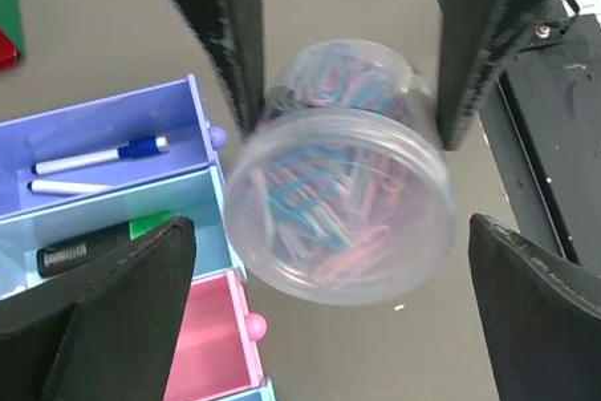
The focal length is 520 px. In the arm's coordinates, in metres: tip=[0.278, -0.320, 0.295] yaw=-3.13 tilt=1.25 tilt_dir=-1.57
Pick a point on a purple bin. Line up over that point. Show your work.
Purple bin: pixel (4, 149)
Where the gripper would land: (328, 229)
Gap right in the picture ≈ -0.251 m
Gap up in the picture ≈ 0.119 m
Picture right, in the arm's axes = (cos(yaw), sin(yaw)) = (cos(-3.13), sin(-3.13)) = (-1.000, -0.012)
Picture up, in the arm's axes = (-sin(yaw), cos(yaw)) = (0.012, -1.000)
Move = gap right × picture right + gap up × picture up = -0.251 × (-1.000, -0.012) + 0.119 × (0.012, -1.000) = (0.252, -0.116) m
Target = tip + move = (0.278, -0.320) + (0.252, -0.116) = (0.530, -0.436) m
Distance to move = √(0.252² + (-0.116)²) = 0.277 m
Lined up before the move (within 0.02 m)? 0.277 ≥ 0.02, so no
